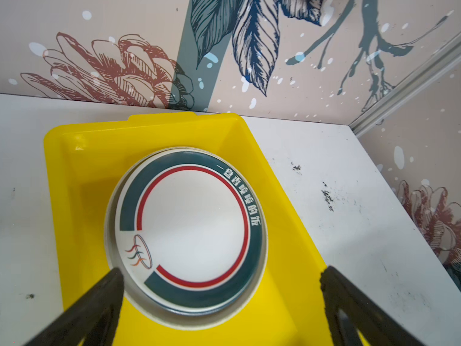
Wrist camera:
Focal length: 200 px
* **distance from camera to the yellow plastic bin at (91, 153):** 233 millimetres
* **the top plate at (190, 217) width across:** 178 millimetres
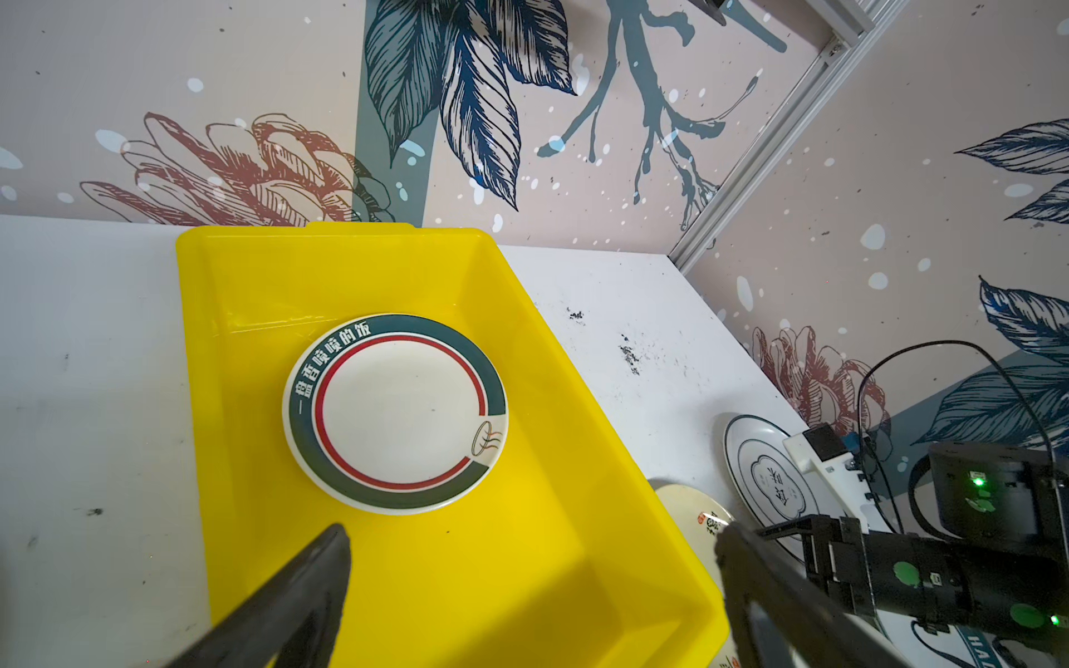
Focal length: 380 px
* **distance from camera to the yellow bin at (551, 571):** 298 millimetres
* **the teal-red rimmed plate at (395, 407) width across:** 172 millimetres
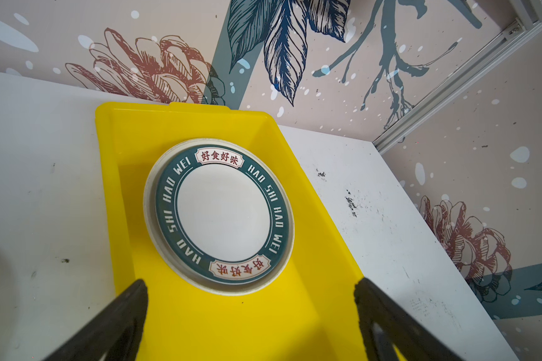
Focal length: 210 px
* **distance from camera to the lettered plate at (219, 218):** 266 millimetres
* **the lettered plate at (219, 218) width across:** 191 millimetres
